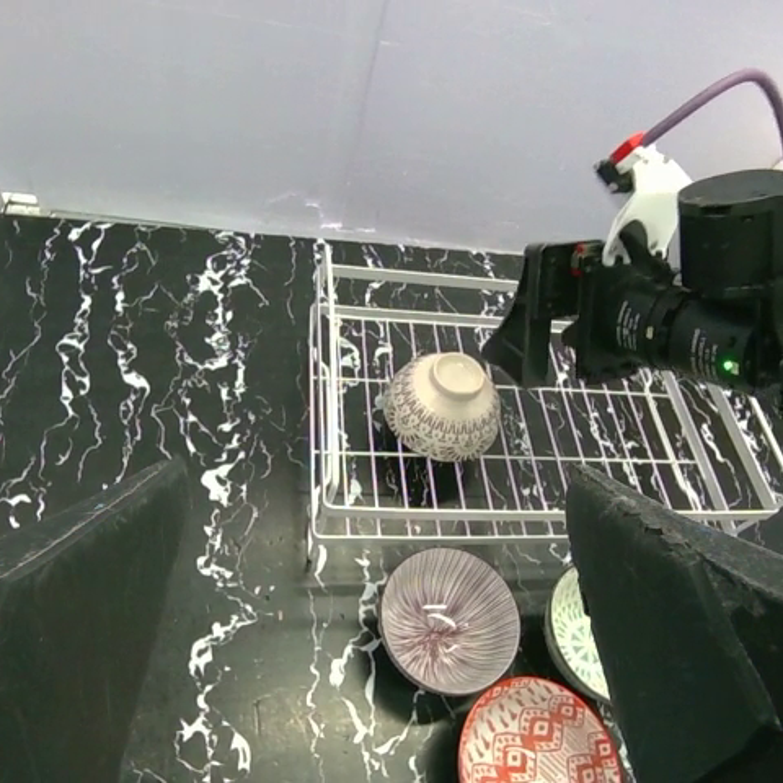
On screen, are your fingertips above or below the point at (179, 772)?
Above.
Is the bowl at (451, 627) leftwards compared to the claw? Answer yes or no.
No.
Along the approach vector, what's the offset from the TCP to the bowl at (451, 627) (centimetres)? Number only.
11.3
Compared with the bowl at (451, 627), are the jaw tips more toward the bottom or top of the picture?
Top.
